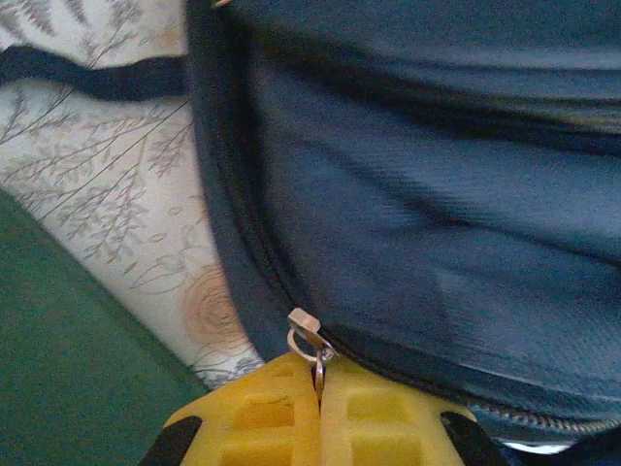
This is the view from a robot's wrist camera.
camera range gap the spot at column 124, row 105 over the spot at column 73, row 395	5.8 cm
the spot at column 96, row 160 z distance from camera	19.0 cm
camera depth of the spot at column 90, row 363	14.4 cm
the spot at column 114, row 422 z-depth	14.0 cm
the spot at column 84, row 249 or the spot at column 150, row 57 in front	the spot at column 84, row 249
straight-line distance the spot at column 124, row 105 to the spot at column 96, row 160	3.4 cm
